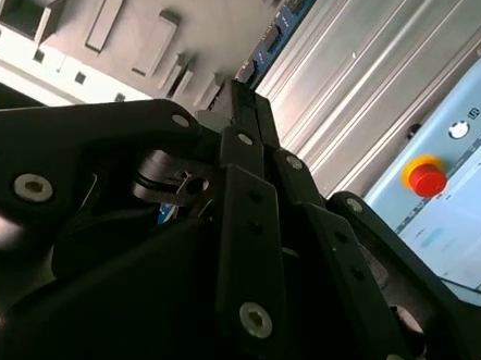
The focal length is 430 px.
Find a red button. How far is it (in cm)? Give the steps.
Pixel: (428, 178)
Endpoints: (415, 168), (440, 193)
Apparent span = sqrt((440 - 415)^2 + (193 - 168)^2) = 35 px
Actual span ≈ 3.0 cm
Distance from the camera = focal length * actual span / apparent span = 430 * 3.0 / 35 = 36.9 cm
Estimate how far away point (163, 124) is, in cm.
11.0
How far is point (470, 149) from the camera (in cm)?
37.9
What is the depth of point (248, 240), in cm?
8.3
